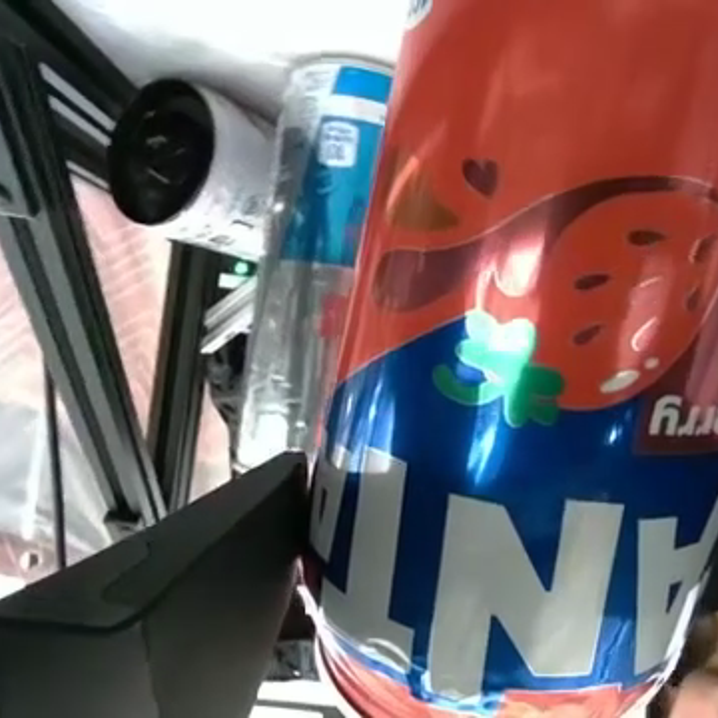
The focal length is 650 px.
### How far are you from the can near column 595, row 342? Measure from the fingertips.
1.8 in.

